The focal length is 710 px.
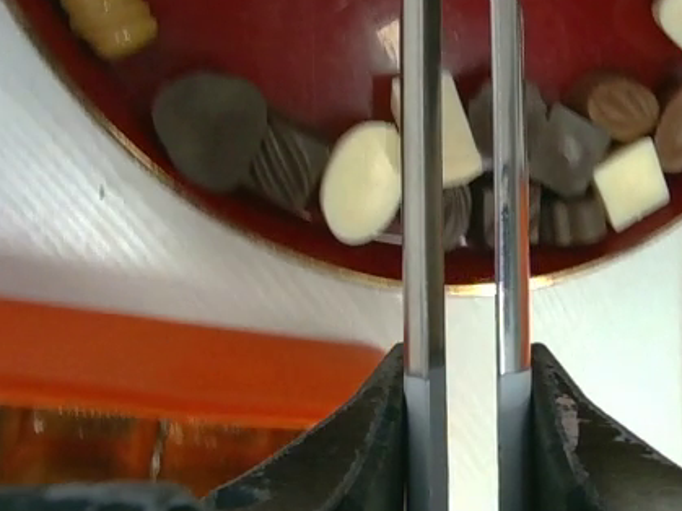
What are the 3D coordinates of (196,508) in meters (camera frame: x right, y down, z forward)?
(-0.008, 0.014, 0.040)

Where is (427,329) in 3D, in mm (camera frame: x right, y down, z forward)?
(13, 11, 107)

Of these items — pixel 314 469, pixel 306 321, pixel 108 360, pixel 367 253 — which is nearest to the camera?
pixel 314 469

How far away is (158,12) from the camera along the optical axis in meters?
0.223

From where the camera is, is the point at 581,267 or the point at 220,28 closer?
the point at 220,28

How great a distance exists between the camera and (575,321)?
11.41 inches

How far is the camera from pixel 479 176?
0.243 m

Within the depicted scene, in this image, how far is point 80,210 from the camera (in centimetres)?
24.1

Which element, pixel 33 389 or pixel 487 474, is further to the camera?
pixel 487 474

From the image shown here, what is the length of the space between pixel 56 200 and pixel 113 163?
21mm

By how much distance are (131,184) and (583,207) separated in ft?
0.503

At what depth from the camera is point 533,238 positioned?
0.833 feet

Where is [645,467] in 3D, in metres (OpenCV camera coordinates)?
(0.035, 0.024, 0.075)

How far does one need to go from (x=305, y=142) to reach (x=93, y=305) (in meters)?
0.090

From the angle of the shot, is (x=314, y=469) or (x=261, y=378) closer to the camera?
(x=314, y=469)

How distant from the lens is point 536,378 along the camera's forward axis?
11.2cm

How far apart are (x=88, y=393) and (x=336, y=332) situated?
0.095 meters

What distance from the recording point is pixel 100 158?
0.237 m

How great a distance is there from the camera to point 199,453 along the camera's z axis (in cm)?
25.4

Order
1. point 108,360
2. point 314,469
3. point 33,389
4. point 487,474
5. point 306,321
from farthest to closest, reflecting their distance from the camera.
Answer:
point 487,474 → point 306,321 → point 108,360 → point 33,389 → point 314,469

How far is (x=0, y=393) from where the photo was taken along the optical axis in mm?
195

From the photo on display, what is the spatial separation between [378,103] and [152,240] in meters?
0.087

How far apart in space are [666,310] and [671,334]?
0.044 ft
